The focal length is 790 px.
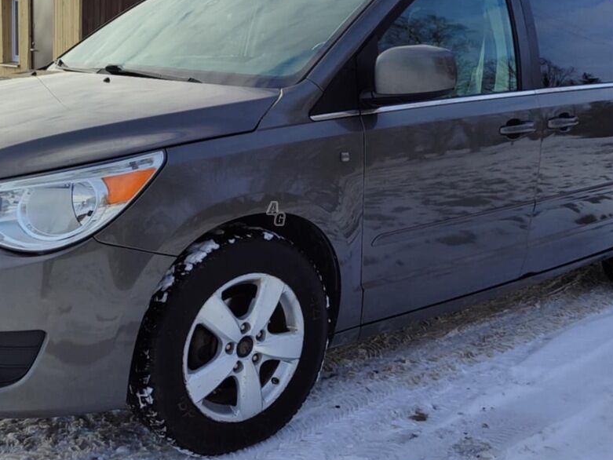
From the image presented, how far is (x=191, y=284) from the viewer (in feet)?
8.05

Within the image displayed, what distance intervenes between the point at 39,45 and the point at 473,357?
14017 mm

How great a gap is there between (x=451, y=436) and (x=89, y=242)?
154cm

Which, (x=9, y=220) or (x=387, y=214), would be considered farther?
(x=387, y=214)

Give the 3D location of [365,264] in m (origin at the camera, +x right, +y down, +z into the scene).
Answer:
(0.22, 0.13, 3.01)

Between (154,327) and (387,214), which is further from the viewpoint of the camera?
(387,214)

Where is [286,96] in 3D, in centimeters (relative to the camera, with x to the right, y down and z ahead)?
(-7, -47, 277)

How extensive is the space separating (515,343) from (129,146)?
93.4 inches

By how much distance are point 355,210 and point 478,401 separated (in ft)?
3.23

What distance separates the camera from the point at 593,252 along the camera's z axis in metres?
4.39

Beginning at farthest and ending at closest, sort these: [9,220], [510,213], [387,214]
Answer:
[510,213]
[387,214]
[9,220]

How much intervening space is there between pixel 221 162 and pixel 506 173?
1542mm

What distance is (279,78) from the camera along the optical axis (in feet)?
9.44

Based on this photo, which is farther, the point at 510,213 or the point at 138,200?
the point at 510,213

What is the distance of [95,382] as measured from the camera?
2.38 metres

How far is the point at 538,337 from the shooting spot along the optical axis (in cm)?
407

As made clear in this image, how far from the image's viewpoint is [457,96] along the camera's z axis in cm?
338

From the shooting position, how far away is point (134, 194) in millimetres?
2342

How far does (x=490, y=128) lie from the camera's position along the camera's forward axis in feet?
11.3

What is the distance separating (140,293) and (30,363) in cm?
37

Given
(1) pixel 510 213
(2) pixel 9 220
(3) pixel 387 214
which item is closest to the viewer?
(2) pixel 9 220

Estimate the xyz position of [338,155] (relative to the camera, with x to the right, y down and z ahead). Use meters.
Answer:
(0.11, -0.27, 2.86)

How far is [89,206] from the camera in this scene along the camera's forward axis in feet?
7.54
